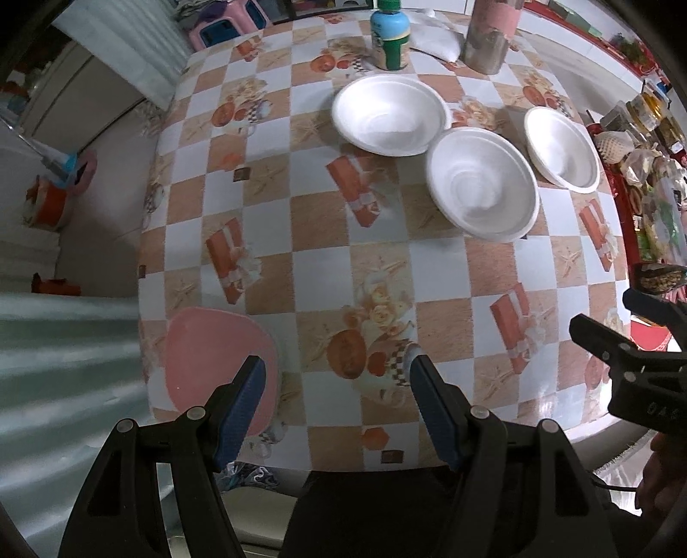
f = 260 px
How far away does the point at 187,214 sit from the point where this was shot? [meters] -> 0.301m
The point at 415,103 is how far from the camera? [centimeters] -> 24.6cm
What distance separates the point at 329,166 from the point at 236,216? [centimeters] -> 12.5cm
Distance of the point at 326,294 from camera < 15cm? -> no
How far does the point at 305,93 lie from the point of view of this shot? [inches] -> 11.5in
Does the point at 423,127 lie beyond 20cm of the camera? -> yes
